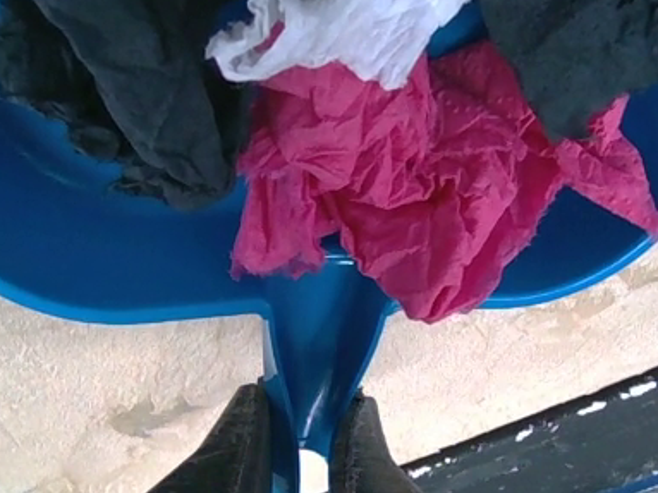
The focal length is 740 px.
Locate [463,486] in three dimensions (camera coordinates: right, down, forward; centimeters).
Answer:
(4.2, 7.6, 22.9)

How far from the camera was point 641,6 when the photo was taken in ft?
0.280

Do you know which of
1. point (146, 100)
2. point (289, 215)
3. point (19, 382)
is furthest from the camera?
point (19, 382)

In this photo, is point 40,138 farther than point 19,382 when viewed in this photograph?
No

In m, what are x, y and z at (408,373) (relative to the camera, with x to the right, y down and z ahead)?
(0.020, 0.032, 0.183)

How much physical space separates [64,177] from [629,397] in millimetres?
159

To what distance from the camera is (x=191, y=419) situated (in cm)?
18.5

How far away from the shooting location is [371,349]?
125mm

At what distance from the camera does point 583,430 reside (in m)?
0.212

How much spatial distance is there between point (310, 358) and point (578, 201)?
2.12 inches

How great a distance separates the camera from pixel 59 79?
91 mm

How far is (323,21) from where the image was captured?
8.3 cm

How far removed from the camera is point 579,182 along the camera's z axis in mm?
111

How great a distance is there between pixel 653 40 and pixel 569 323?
0.101m

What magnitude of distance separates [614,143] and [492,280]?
0.093 feet

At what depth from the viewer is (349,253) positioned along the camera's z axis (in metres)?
0.111

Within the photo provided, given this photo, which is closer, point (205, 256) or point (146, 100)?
point (146, 100)

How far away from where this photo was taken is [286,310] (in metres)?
0.124

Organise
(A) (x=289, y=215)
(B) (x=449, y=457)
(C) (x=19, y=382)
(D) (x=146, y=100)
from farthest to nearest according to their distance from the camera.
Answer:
(B) (x=449, y=457)
(C) (x=19, y=382)
(A) (x=289, y=215)
(D) (x=146, y=100)

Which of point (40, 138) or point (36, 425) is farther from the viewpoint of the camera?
point (36, 425)

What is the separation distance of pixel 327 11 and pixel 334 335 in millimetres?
62

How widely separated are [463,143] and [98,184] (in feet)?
0.205

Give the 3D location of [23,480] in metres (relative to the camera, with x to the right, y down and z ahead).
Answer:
(-0.082, 0.063, 0.196)
